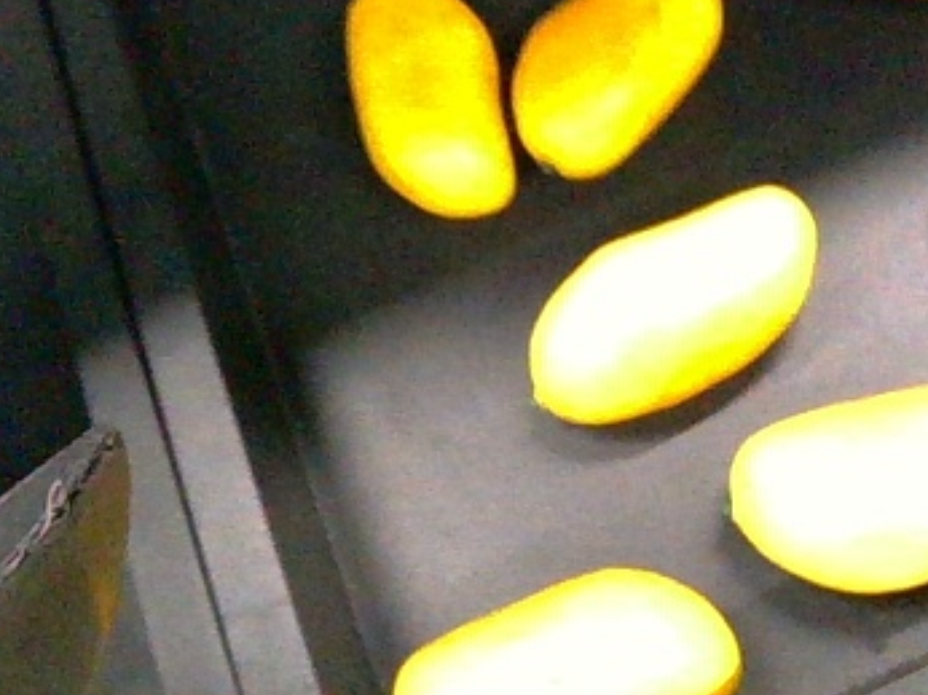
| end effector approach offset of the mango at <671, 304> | 0.247 meters. |
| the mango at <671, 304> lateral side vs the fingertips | Right. |
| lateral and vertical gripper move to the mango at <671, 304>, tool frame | Right by 0.061 meters; down by 0.147 meters. |
